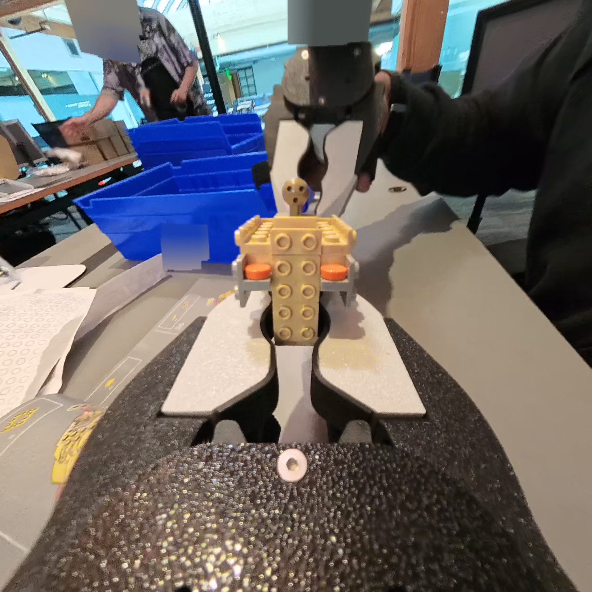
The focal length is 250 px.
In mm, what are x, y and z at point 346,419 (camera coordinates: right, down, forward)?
(14, 33, 67)

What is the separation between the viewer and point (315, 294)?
8.2 cm

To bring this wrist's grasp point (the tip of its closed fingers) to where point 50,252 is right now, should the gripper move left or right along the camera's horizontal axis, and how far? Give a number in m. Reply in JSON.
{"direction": "left", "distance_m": 0.475}

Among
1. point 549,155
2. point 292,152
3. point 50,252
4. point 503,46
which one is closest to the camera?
point 292,152

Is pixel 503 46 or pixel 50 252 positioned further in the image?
pixel 503 46

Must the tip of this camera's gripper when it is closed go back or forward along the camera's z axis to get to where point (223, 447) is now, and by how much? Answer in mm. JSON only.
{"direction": "back", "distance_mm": 91}

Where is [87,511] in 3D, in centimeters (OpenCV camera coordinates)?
(-3.9, 4.0, 4.6)

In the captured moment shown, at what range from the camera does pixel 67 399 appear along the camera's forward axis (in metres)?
0.18

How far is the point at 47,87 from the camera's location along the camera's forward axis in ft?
16.21

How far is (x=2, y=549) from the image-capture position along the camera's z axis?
0.12m

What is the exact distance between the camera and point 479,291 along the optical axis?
0.823 feet

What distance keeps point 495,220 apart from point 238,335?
8.387 ft

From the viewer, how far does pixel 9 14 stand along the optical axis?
14.010 ft

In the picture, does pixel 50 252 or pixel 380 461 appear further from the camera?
pixel 50 252

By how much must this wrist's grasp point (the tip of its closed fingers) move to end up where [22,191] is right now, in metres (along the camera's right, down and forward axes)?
(-1.539, -0.574, 1.253)

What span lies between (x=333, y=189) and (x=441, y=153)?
0.688 ft

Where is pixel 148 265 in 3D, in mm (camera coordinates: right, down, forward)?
(-192, -39, 323)

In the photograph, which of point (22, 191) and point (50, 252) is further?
point (22, 191)

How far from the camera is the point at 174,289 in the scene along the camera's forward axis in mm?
324

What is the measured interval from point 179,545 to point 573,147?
35.8 cm

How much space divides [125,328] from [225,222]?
167mm

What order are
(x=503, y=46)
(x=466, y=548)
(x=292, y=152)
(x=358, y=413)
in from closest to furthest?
1. (x=466, y=548)
2. (x=358, y=413)
3. (x=292, y=152)
4. (x=503, y=46)

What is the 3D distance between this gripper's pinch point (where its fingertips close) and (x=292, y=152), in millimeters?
116

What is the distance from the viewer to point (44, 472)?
135 millimetres

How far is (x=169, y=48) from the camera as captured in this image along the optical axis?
1.76 metres

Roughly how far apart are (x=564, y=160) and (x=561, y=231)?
0.07 m

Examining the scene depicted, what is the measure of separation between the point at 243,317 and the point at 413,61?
1.73 metres
